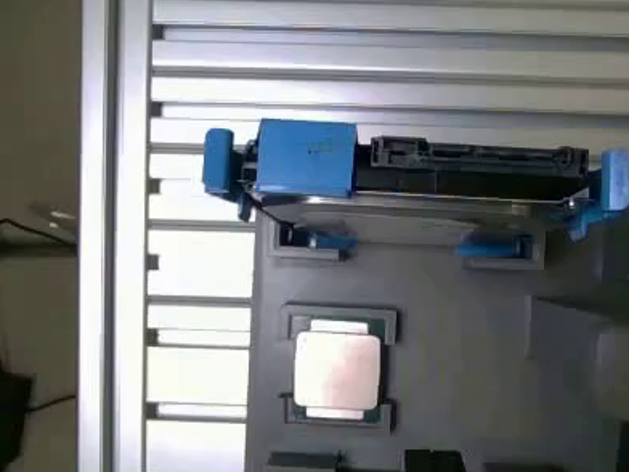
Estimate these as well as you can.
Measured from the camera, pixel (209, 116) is 34.9 cm away.
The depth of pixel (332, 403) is 31.0 cm.
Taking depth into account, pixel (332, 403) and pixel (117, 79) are 20.5 cm apart.
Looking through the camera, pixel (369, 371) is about 30.8 cm away.
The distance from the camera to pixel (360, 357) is 30.9 cm.
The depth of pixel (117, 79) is 35.5 cm.
